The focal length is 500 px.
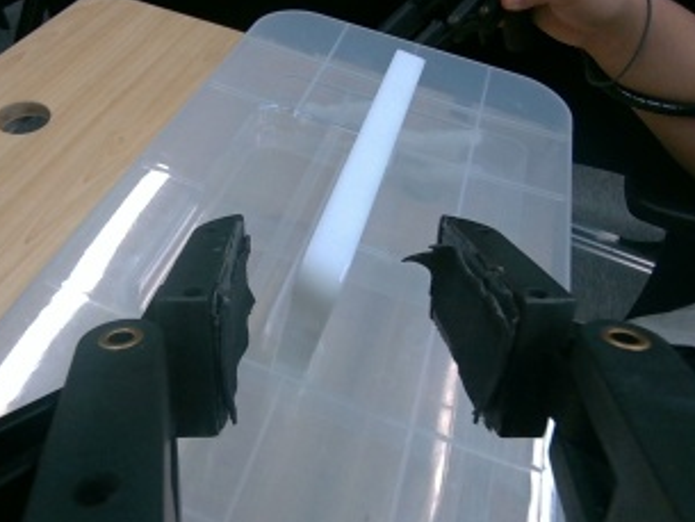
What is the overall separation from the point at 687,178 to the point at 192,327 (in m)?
0.548

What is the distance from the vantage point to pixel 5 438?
61mm

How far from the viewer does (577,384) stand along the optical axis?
0.077 metres

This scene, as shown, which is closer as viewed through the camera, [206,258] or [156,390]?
[156,390]

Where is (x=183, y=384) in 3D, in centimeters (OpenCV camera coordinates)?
(-2.7, 2.0, 7.8)

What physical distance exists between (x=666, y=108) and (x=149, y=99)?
0.478 metres

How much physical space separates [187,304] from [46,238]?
1.200 ft

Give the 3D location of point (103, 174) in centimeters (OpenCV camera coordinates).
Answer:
(-21.6, -7.7, 42.2)

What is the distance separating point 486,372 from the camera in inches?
3.51

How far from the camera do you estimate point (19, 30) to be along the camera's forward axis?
1.075 m

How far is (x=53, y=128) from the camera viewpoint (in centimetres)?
44.3

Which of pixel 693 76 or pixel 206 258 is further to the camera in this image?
pixel 693 76

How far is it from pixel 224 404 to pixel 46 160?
1.420 feet

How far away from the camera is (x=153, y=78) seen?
513mm

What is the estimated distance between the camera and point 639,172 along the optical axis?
1.646 feet

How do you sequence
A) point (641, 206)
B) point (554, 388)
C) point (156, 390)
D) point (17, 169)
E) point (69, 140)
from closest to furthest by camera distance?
point (156, 390), point (554, 388), point (17, 169), point (69, 140), point (641, 206)

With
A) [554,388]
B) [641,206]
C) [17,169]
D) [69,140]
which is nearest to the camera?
[554,388]

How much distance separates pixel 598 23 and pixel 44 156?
1.572 ft

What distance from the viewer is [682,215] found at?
1.560 feet

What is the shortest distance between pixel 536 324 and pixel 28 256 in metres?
0.391

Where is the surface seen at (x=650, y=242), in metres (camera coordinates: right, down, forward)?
(0.846, -0.051, 1.456)

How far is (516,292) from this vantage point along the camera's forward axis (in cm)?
8.3
